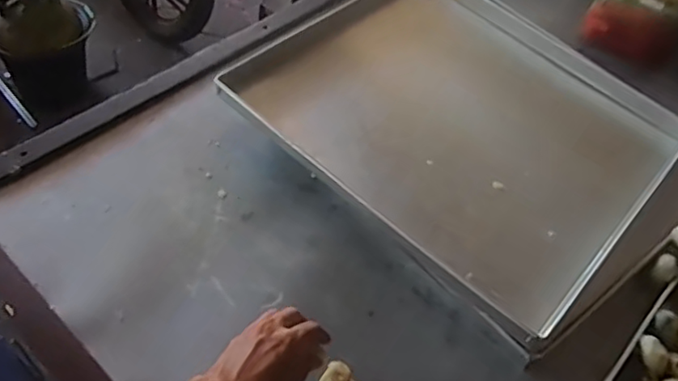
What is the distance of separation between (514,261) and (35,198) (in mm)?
574

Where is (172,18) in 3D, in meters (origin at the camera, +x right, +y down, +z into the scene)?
(-0.595, -0.614, 2.116)

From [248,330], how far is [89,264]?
22.0cm

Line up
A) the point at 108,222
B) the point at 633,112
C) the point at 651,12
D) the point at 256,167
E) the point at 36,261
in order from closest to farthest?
the point at 36,261 → the point at 108,222 → the point at 256,167 → the point at 633,112 → the point at 651,12

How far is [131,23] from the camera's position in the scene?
83.02 inches

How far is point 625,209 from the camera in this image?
82.6 centimetres

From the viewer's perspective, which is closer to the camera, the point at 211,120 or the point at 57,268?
the point at 57,268

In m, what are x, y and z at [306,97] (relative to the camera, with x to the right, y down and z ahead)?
(-0.048, -0.130, 0.851)

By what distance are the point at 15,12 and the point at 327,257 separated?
4.297ft

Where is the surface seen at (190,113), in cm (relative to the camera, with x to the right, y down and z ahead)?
(-20.5, -10.5, 81.8)

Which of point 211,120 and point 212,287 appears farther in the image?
point 211,120

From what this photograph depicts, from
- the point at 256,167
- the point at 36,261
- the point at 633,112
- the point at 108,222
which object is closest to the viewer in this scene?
the point at 36,261

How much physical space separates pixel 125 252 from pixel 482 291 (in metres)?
0.41

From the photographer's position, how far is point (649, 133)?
3.155 ft

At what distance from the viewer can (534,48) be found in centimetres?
102.2

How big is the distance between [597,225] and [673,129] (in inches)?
10.79

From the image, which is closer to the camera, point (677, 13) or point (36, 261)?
point (36, 261)

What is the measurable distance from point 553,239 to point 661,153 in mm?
285

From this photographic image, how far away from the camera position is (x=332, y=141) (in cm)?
81.2

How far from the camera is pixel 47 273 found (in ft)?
2.08

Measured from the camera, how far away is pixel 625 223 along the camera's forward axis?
2.636ft

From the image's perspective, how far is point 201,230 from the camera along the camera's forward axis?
71.8 cm

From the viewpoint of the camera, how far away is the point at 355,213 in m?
0.77
